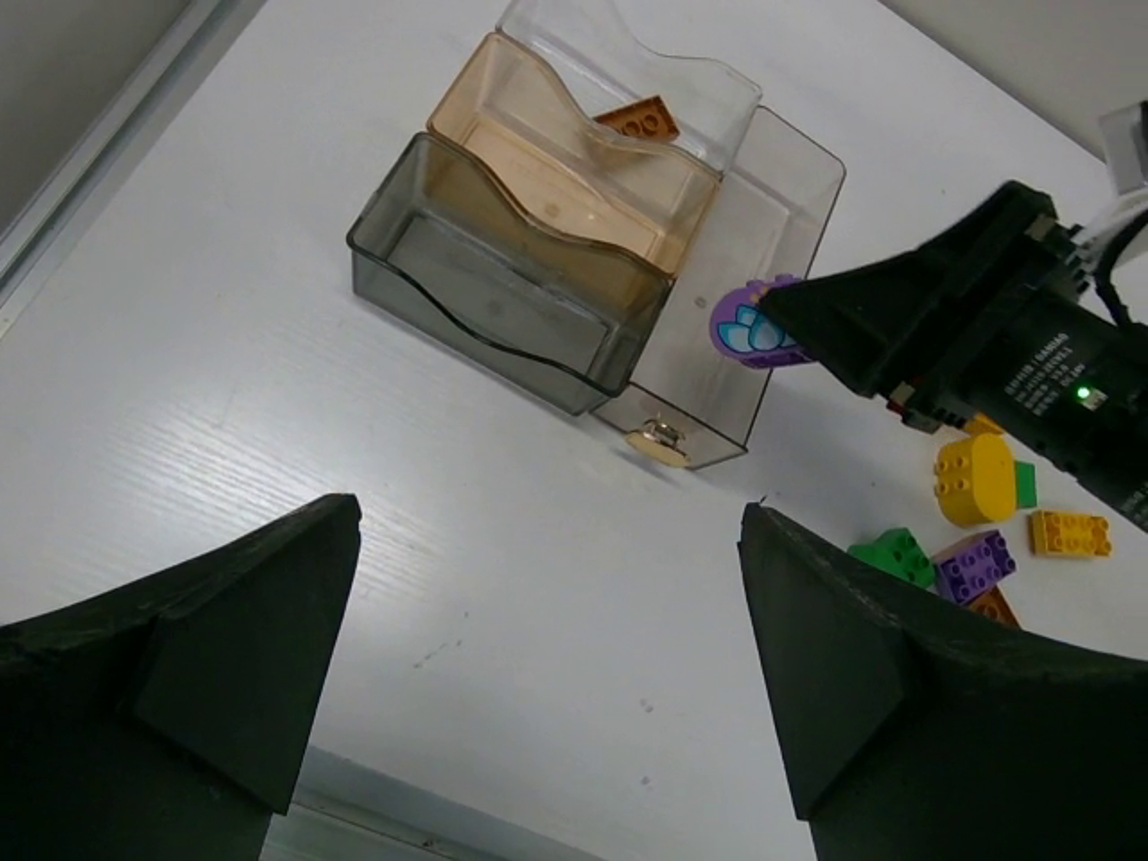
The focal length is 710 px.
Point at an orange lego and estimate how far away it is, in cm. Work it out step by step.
Position in the image: (974, 467)
Opposite edges: (975, 436), (975, 524)
Size in the image = 524 - 436 = 88 px
Actual size ≈ 6.1 cm
Depth = focal length · actual size / size in the image = 710 · 6.1 / 88 = 49.2 cm
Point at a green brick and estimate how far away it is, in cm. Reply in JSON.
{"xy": [1026, 474], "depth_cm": 49.6}
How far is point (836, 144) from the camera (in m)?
0.55
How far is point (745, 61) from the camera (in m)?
0.54
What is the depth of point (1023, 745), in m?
0.06
